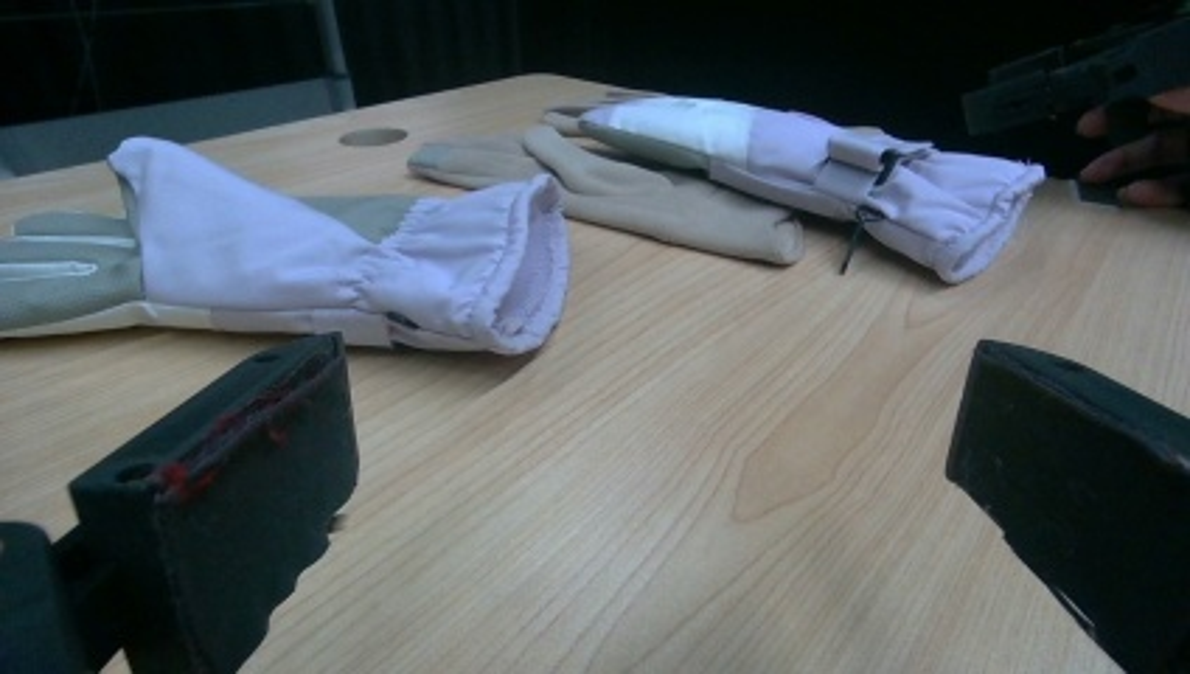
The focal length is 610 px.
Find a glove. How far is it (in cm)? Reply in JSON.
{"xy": [419, 273], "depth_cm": 20.4}
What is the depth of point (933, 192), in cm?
27.3
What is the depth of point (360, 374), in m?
0.215
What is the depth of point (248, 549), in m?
0.065
